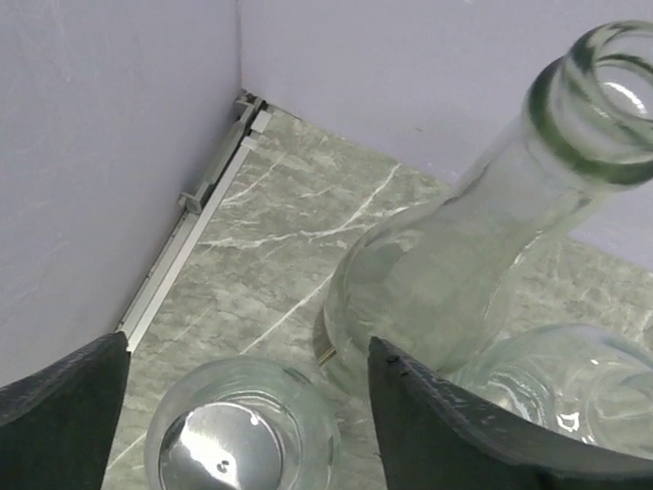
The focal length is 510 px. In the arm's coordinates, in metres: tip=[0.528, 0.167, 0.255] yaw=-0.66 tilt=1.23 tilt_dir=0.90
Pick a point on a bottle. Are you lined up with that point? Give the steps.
Bottle: pixel (620, 100)
Going straight down, the gripper lands at: (253, 422)
Gap right in the picture ≈ 0.074 m
Gap up in the picture ≈ 0.036 m
Picture right, in the arm's axes = (cos(yaw), sin(yaw)) = (cos(-0.66), sin(-0.66)) = (0.790, -0.613)
Picture up, in the arm's axes = (-sin(yaw), cos(yaw)) = (0.613, 0.790)
Move = gap right × picture right + gap up × picture up = 0.074 × (0.790, -0.613) + 0.036 × (0.613, 0.790) = (0.081, -0.017) m
New position = tip + move = (0.528, 0.167) + (0.081, -0.017) = (0.609, 0.150) m
Distance to move = √(0.081² + (-0.017)²) = 0.083 m
Lined up (within 0.02 m)? 0.083 ≥ 0.02, so no
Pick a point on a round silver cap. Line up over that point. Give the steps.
Round silver cap: pixel (222, 456)
Going straight down, the gripper lands at: (253, 422)
Gap right in the picture ≈ -0.006 m
Gap up in the picture ≈ -0.030 m
Picture right, in the arm's axes = (cos(yaw), sin(yaw)) = (cos(-0.66), sin(-0.66)) = (0.790, -0.613)
Picture up, in the arm's axes = (-sin(yaw), cos(yaw)) = (0.613, 0.790)
Move = gap right × picture right + gap up × picture up = -0.006 × (0.790, -0.613) + (-0.030) × (0.613, 0.790) = (-0.023, -0.020) m
New position = tip + move = (0.528, 0.167) + (-0.023, -0.020) = (0.505, 0.147) m
Distance to move = √((-0.023)² + (-0.020)²) = 0.030 m
Lined up before the move (within 0.02 m)? 0.030 ≥ 0.02, so no
